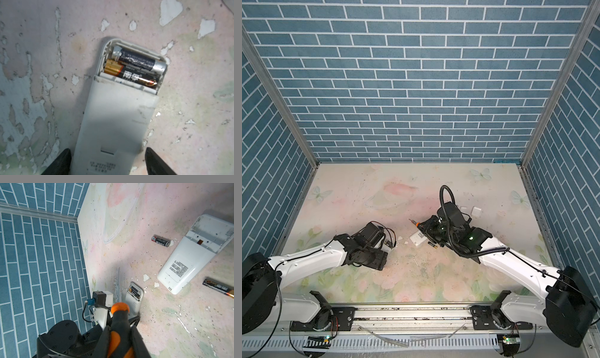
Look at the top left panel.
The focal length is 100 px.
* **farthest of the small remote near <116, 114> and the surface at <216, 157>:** surface at <216, 157>
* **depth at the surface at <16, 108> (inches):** 3
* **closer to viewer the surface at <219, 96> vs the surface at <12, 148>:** surface at <12, 148>
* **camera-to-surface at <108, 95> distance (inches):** 3
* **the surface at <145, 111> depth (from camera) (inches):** 3
